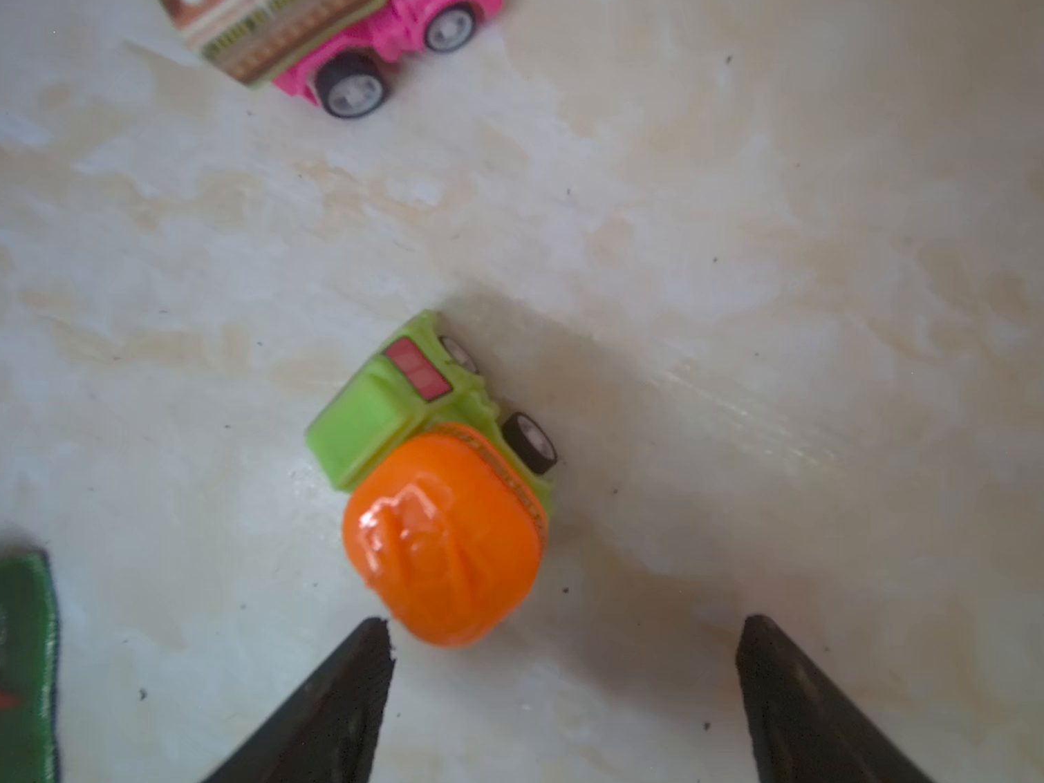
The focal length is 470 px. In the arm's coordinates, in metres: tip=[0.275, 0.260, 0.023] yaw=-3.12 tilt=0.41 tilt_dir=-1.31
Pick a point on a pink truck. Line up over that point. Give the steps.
Pink truck: pixel (305, 38)
Going straight down, the gripper lands at: (562, 612)
Error right in the picture ≈ -0.040 m
Error up in the picture ≈ 0.104 m
Picture right, in the arm's axes = (cos(yaw), sin(yaw)) = (cos(-3.12), sin(-3.12)) = (-1.000, -0.022)
Picture up, in the arm's axes = (-sin(yaw), cos(yaw)) = (0.022, -1.000)
Move = error right × picture right + error up × picture up = -0.040 × (-1.000, -0.022) + 0.104 × (0.022, -1.000) = (0.042, -0.103) m
Goal = tip + move = (0.275, 0.260) + (0.042, -0.103) = (0.317, 0.157) m
Length of the move = √(0.042² + (-0.103)²) = 0.111 m
Lined up before the move (within 0.02 m)? 0.111 ≥ 0.02, so no
